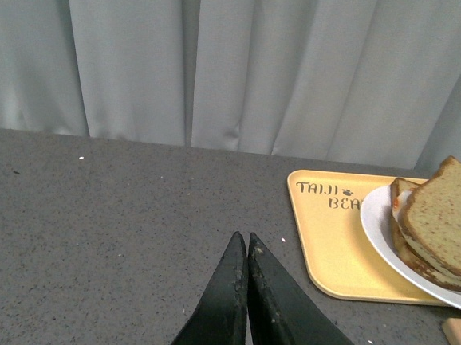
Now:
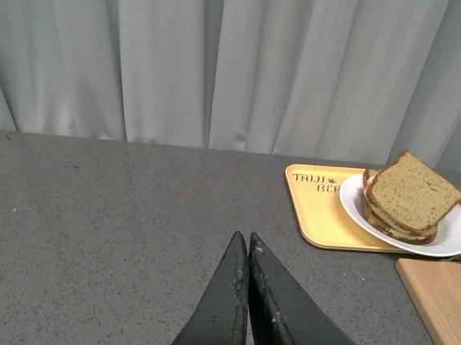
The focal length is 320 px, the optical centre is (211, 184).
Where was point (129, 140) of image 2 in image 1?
[92, 135]
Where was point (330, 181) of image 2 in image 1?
[345, 192]
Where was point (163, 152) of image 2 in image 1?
[133, 152]
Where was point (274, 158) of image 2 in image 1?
[274, 160]
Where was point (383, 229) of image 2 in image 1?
[422, 270]
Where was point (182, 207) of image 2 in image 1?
[147, 232]
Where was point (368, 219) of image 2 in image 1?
[401, 253]
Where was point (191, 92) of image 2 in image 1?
[167, 76]
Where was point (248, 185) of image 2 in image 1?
[238, 198]
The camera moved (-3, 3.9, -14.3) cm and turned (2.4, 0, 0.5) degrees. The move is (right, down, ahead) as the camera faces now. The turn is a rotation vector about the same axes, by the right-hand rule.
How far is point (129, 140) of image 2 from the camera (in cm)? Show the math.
Match in image 1: (92, 135)
Lens distortion: small
With the camera's turn undone = (92, 135) rotated by (-2.4, 0, -0.5) degrees = (92, 150)
Shift in x = 92 - 129 = -37 px
Pixels from centre = 92 - 211 = -119 px
Depth = (focal length · move right - pixels from centre · move ahead) / shift = (320 · (-3) - (-119) · (-14.3)) / (-37) = (-960 - 1701.7) / (-37) = -2661.7 / (-37) = 71.9 cm
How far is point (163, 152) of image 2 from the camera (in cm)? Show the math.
Match in image 1: (133, 152)
Lens distortion: small
With the camera's turn undone = (133, 152) rotated by (-2.4, 0, -0.5) degrees = (133, 166)
Shift in x = 133 - 163 = -30 px
Pixels from centre = 133 - 211 = -78 px
Depth = (focal length · move right - pixels from centre · move ahead) / shift = (320 · (-3) - (-78) · (-14.3)) / (-30) = (-960 - 1115.4) / (-30) = -2075.4 / (-30) = 69.2 cm
